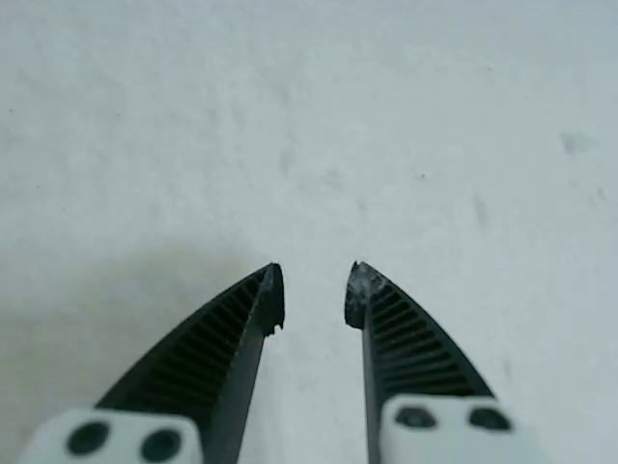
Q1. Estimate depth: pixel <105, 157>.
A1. 16.9 centimetres

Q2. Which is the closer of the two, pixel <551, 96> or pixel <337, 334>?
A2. pixel <337, 334>

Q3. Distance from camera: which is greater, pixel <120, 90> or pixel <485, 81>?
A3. pixel <485, 81>

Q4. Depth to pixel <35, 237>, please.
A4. 15.7 centimetres

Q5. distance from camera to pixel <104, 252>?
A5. 16.2 centimetres

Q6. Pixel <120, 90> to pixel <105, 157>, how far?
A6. 2.9 centimetres

